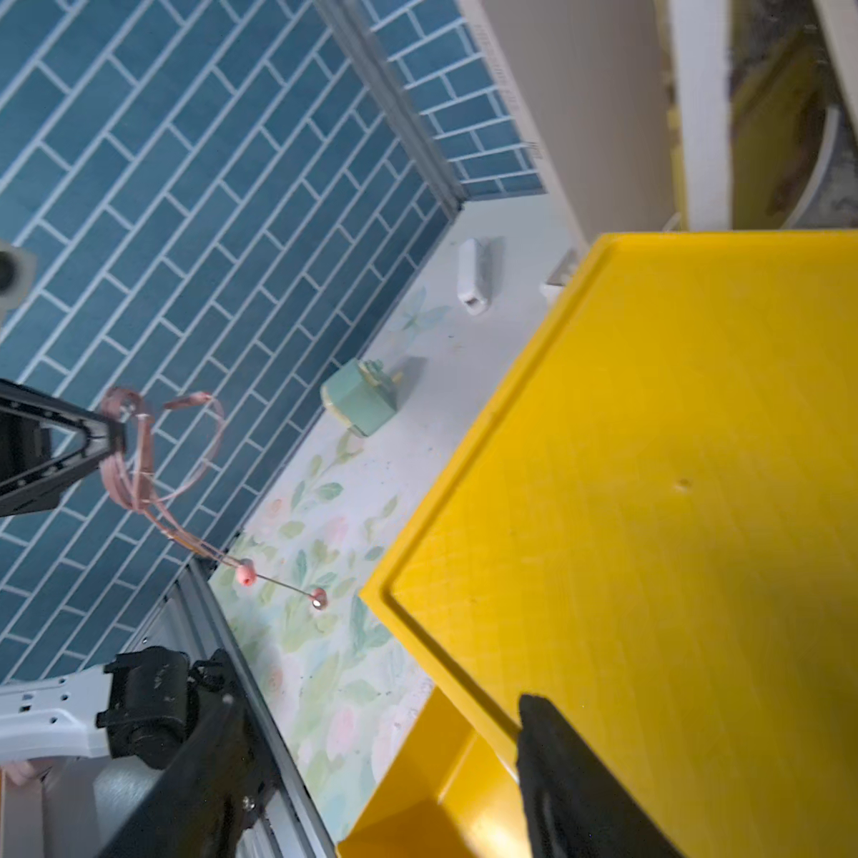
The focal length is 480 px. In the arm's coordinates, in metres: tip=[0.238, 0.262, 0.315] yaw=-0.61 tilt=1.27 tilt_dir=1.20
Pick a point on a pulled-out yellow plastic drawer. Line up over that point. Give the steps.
Pulled-out yellow plastic drawer: at (726, 538)
Where the gripper would land: (540, 788)
Offset right in the image: about 0.073 m
Offset up in the image: about 0.053 m
Image right, in the arm's axes = (cos(yaw), sin(yaw)) = (cos(-0.61), sin(-0.61)) = (0.820, -0.573)
Image up, in the arm's axes = (-sin(yaw), cos(yaw)) = (0.573, 0.820)
Move = offset right * image right + offset up * image up = 0.073 * (0.820, -0.573) + 0.053 * (0.573, 0.820) = (0.090, 0.002) m
New position = tip + move = (0.238, 0.262) + (0.090, 0.002) = (0.328, 0.264) m
Length of the move = sqrt(0.090^2 + 0.002^2) = 0.090 m
Lined up to begin with (within 0.02 m)? 0.090 >= 0.02, so no
